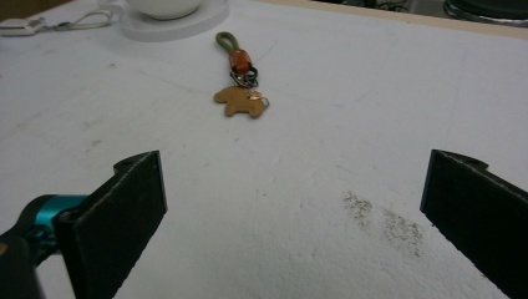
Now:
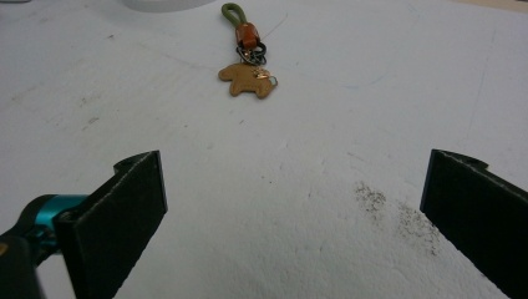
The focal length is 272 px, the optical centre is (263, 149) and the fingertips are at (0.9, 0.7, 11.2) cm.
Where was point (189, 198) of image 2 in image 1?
[189, 212]
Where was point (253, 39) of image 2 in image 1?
[245, 64]
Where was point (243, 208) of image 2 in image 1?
[239, 220]
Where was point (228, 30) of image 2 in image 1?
[222, 56]
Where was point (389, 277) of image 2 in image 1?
[377, 278]
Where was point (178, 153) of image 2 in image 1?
[178, 171]
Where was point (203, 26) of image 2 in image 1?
[199, 53]
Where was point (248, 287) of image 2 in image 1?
[245, 293]
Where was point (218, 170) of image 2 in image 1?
[215, 185]
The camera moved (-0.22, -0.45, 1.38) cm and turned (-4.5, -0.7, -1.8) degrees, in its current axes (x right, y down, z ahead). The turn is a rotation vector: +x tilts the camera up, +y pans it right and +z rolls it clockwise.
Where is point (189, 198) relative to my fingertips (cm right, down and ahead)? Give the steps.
Match in image 1: (189, 212)
Lens distortion: small, but there's too little parallax to triangulate reliably
Estimated depth ≈ 17.3 cm
Right of the camera = (x - centre x) × depth / focal length = (189 - 263) × 17.3 / 272 = -4.7 cm
Down from the camera = (y - centre y) × depth / focal length = (198 - 149) × 17.3 / 272 = 3.1 cm
From the fingertips = (right, down, depth) - fingertips = (-4.7, 3.1, 17.3) - (0.9, 0.7, 11.2) = (-5.6, 2.4, 6.1) cm
Between the fingers? no
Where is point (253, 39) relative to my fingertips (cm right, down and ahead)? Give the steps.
Match in image 1: (245, 64)
Lens distortion: small
Without the rotation = (245, 64) rotated by (4.5, 0.7, 1.8) degrees = (251, 39)
Parallax in x = 251 - 253 = -2 px, too small to triangulate
Estimated depth ≈ 26.7 cm
Right of the camera = (x - centre x) × depth / focal length = (253 - 263) × 26.7 / 272 = -1.0 cm
Down from the camera = (y - centre y) × depth / focal length = (39 - 149) × 26.7 / 272 = -10.8 cm
From the fingertips = (right, down, depth) - fingertips = (-1.0, -10.8, 26.7) - (0.9, 0.7, 11.2) = (-1.9, -11.5, 15.5) cm
Between the fingers? no
